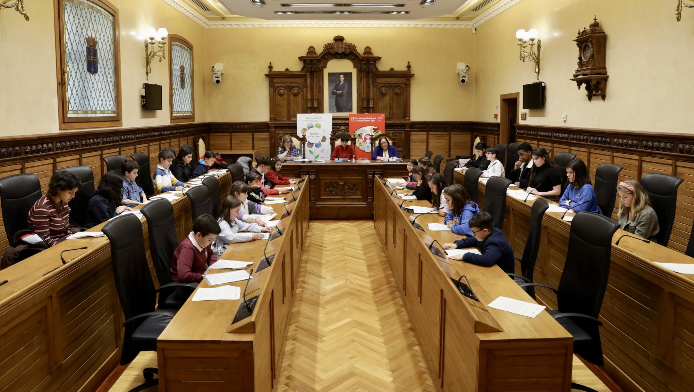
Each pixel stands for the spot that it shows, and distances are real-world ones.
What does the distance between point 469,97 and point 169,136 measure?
25.8 ft

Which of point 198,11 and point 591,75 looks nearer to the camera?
point 591,75

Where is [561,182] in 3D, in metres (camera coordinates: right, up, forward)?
(2.76, 0.17, 6.52)

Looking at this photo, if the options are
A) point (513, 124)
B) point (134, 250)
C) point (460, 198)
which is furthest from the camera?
point (513, 124)

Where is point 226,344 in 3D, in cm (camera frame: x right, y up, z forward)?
(-57, -70, 238)

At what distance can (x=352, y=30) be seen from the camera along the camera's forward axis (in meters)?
13.2

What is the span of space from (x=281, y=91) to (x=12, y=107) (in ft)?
27.2

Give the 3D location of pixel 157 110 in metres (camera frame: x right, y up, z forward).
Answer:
(-3.61, 1.62, 9.61)

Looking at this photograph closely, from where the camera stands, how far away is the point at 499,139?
38.1ft

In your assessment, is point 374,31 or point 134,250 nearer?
point 134,250

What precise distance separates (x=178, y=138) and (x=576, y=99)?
7.82 meters

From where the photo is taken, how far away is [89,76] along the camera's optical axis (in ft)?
23.4

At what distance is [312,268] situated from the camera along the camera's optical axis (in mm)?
6332

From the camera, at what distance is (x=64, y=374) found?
10.2 ft

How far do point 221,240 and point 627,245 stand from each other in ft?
10.4

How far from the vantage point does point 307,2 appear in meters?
9.48

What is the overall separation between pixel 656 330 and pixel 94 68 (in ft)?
24.3

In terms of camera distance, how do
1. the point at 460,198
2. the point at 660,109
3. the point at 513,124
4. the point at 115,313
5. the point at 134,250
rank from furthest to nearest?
the point at 513,124 > the point at 660,109 > the point at 460,198 > the point at 115,313 > the point at 134,250

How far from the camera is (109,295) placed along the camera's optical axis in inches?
149

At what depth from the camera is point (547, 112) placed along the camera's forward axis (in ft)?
30.4

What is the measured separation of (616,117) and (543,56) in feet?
8.70

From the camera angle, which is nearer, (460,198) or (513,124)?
(460,198)

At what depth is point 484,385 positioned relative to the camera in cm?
238
